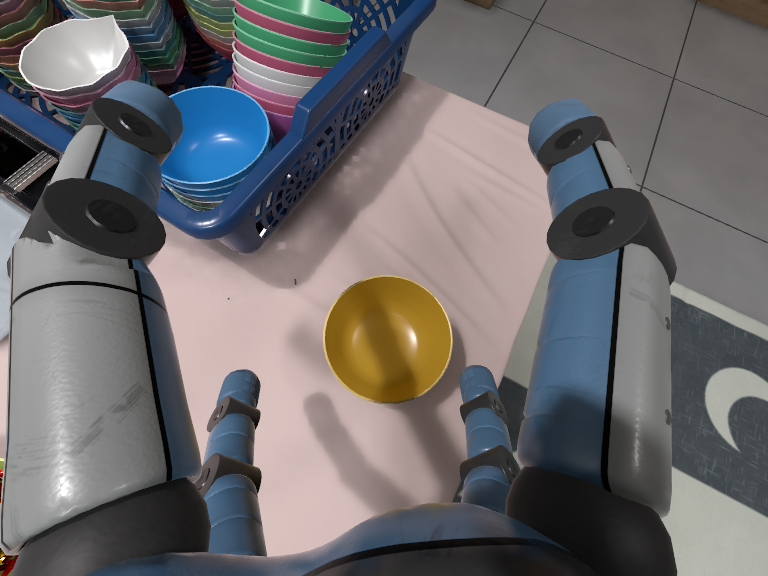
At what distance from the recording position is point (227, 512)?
98 millimetres

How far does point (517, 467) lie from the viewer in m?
0.13

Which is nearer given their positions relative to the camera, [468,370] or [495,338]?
[468,370]

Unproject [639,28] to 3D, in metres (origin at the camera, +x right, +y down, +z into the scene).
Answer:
(0.726, -0.738, 0.939)

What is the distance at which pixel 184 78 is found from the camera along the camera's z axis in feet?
1.11

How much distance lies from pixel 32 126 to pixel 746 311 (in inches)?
41.14

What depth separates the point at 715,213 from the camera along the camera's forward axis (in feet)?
2.40

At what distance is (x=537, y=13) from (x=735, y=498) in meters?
1.19

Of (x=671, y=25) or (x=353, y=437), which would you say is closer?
(x=353, y=437)

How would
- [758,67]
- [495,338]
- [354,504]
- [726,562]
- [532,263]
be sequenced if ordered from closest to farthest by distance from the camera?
[354,504], [495,338], [532,263], [726,562], [758,67]

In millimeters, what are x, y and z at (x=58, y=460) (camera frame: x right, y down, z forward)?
(-36, 19, 37)

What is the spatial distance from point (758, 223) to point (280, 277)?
102.9 centimetres

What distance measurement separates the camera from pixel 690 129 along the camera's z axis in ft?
2.67

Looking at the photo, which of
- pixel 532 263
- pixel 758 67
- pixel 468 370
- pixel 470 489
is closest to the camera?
pixel 470 489

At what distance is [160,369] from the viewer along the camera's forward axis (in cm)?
4.8

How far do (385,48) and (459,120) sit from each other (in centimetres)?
12.9

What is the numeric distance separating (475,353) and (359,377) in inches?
3.83

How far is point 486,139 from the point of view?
34.1 cm

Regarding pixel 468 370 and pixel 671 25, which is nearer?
pixel 468 370

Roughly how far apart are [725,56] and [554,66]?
1.694 feet

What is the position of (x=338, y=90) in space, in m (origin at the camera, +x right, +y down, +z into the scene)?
(-0.030, -0.131, 0.219)

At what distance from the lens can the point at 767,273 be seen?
0.69 metres

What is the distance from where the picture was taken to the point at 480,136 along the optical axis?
34.2 centimetres
